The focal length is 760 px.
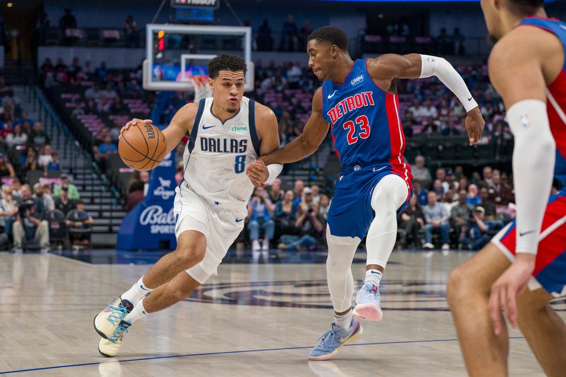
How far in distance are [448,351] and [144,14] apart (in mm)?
25474

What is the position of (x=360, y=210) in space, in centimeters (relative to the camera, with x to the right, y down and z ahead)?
(50, 14, 483)

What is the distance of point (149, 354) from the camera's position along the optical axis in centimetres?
485

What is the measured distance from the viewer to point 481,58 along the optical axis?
28.1m

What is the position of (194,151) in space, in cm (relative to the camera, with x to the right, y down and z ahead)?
(-63, -26, 534)

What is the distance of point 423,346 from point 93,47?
21956 mm

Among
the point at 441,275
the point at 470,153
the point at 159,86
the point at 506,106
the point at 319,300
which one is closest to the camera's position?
the point at 506,106

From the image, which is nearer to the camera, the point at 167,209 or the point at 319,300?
the point at 319,300

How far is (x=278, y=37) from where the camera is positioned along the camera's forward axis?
2853 cm

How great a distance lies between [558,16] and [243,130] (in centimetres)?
2694

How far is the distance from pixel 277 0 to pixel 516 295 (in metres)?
27.0

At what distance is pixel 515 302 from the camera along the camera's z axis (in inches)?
97.1

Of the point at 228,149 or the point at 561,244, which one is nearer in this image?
the point at 561,244

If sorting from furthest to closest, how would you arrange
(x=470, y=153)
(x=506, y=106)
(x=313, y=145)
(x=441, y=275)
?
(x=470, y=153) > (x=441, y=275) > (x=313, y=145) > (x=506, y=106)

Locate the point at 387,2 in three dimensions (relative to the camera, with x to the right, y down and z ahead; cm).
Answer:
(381, -677, 2756)

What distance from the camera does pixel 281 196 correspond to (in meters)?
15.9

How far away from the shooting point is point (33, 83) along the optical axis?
24.1m

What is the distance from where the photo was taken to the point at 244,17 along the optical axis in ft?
96.2

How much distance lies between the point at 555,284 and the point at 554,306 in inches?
199

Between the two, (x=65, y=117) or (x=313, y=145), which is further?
(x=65, y=117)

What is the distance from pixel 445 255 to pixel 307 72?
13556mm

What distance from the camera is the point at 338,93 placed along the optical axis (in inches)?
198

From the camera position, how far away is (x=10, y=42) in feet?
95.3
